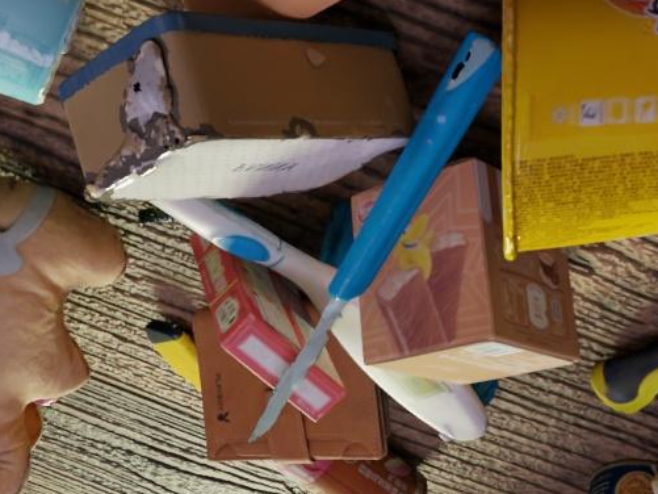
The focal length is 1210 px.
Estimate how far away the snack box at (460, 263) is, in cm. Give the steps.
Edges: (467, 158), (467, 383)
True size across the line of sight ≈ 11.8 cm
Size in the image = 383 - 158 = 225 px
Distance = focal length * true size / size in the image = 1210 * 11.8 / 225 = 63.5 cm
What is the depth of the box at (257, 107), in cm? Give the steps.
Edges: (64, 112), (409, 98)
True size across the line of sight ≈ 16.4 cm
Size in the image = sqrt((409 - 64)^2 + (112 - 98)^2) = 345 px
Distance = focal length * true size / size in the image = 1210 * 16.4 / 345 = 57.5 cm
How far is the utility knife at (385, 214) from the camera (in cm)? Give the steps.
Edges: (484, 35), (261, 436)
True size across the line of sight ≈ 22.9 cm
Size in the image = sqrt((484 - 261)^2 + (436 - 35)^2) = 459 px
Distance = focal length * true size / size in the image = 1210 * 22.9 / 459 = 60.4 cm
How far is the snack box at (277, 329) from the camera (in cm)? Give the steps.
Edges: (196, 262), (344, 390)
True size across the line of sight ≈ 11.4 cm
Size in the image = sqrt((344 - 196)^2 + (390 - 262)^2) = 196 px
Distance = focal length * true size / size in the image = 1210 * 11.4 / 196 = 70.4 cm
